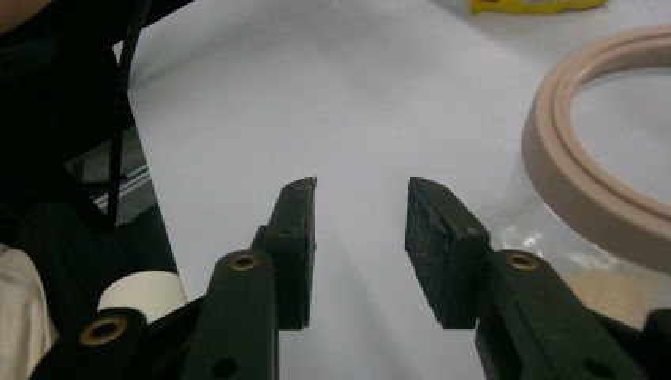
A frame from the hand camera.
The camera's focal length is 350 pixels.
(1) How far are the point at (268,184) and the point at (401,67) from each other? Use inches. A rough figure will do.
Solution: 5
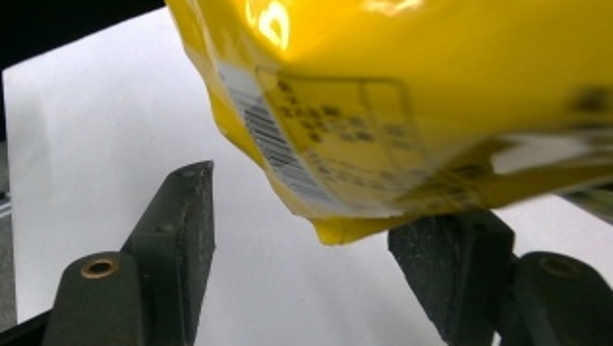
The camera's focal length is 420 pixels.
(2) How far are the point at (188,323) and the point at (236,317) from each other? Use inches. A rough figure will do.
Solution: 4
